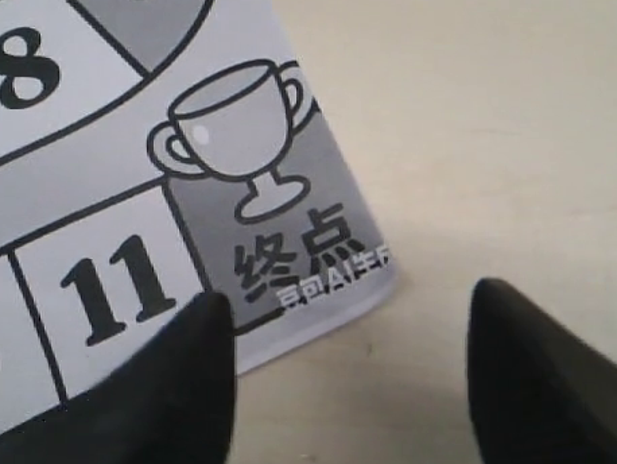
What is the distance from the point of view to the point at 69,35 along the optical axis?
0.189 m

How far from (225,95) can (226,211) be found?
1.27 inches

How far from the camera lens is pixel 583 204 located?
17.0 cm

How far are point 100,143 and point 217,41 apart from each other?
0.043 m

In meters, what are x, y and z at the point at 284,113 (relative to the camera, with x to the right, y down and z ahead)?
(-0.006, -0.032, 0.180)

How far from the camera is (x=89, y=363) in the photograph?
0.183 m

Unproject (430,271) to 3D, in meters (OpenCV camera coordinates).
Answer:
(0.032, 0.010, 0.173)

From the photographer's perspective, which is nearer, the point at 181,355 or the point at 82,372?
the point at 181,355

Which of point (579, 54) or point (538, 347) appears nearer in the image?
point (538, 347)

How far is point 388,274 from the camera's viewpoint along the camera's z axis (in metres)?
0.174

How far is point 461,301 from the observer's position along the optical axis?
6.76 inches

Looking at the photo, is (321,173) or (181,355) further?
(321,173)

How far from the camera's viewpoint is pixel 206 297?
0.375ft

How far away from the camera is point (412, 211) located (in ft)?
0.573

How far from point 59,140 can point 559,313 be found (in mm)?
142

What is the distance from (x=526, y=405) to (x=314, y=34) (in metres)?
0.121

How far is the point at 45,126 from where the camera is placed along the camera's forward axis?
0.188m

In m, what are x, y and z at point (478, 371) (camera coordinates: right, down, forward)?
(0.029, 0.023, 0.114)

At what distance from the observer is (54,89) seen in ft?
0.619
